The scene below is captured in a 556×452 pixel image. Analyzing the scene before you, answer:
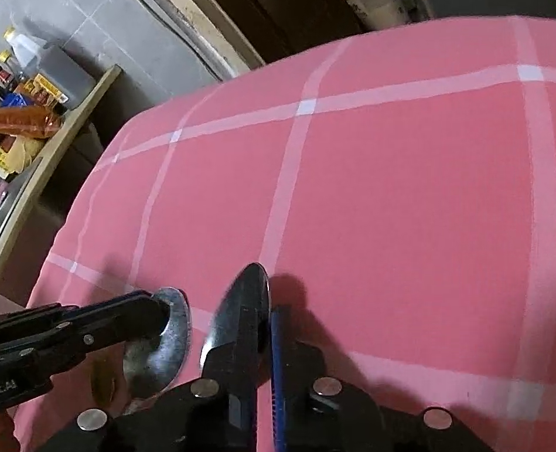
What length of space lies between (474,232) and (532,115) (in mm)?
44

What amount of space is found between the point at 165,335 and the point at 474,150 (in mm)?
142

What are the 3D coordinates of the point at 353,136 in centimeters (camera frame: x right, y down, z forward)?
(2.9, -3.3, 13.1)

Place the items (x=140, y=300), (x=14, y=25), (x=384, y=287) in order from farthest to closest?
(x=14, y=25) → (x=140, y=300) → (x=384, y=287)

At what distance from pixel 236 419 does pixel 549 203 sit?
9.5 cm

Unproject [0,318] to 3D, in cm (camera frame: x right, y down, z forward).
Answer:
(-16.0, 5.5, 16.0)

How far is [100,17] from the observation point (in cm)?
55.8

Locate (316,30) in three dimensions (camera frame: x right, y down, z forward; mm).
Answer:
(149, -708, 1173)

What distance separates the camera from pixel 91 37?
23.70 inches

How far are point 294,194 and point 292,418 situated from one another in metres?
0.086

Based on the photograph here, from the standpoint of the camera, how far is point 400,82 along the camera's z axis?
0.422 ft

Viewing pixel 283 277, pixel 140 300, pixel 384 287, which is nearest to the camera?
pixel 384 287

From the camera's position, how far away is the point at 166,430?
2.48 inches

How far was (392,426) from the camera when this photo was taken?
2.73 inches

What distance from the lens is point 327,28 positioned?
1.198 metres

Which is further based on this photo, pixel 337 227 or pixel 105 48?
pixel 105 48

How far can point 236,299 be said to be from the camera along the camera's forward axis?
0.113 meters

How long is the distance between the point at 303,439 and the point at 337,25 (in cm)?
143.0

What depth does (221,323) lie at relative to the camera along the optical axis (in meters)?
0.108

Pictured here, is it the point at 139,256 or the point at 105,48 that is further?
the point at 105,48

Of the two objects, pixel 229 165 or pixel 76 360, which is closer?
pixel 76 360

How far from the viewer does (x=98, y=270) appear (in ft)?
0.721
